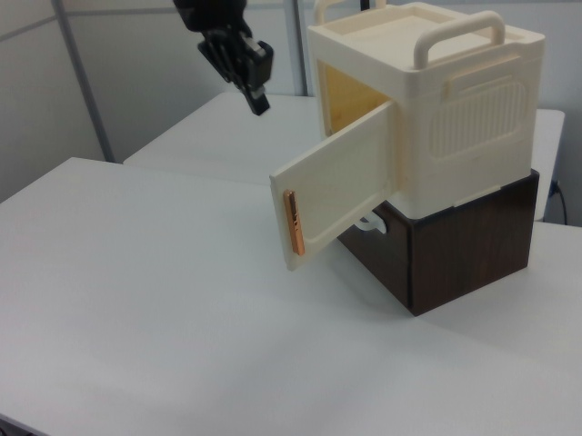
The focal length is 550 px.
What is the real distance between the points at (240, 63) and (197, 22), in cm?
6.8
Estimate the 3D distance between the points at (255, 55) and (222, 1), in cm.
6.4
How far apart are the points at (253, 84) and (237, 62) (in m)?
0.031
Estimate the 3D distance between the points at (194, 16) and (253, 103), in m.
0.130
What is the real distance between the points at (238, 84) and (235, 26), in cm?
8.7
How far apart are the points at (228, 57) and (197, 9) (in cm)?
6.7
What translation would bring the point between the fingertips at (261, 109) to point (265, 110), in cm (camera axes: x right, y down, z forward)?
0.5, 0.2, -0.6
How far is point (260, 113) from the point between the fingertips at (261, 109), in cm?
1.1
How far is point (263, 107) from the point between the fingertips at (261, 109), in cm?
1.8
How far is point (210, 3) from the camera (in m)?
0.571
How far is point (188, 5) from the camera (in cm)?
57.7
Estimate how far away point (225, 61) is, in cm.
64.7
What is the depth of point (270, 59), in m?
0.615
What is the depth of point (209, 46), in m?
0.639
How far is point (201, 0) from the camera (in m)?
0.569
